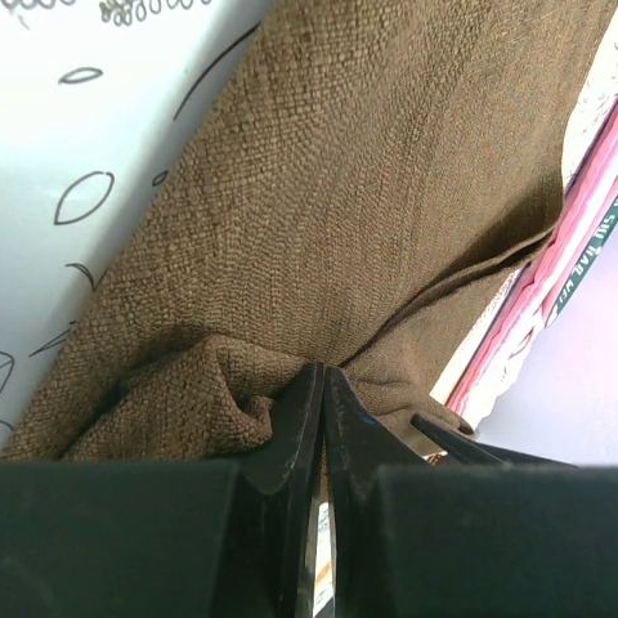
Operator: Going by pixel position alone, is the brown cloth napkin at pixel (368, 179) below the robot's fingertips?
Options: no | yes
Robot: no
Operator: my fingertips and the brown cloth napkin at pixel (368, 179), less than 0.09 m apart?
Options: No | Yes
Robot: Yes
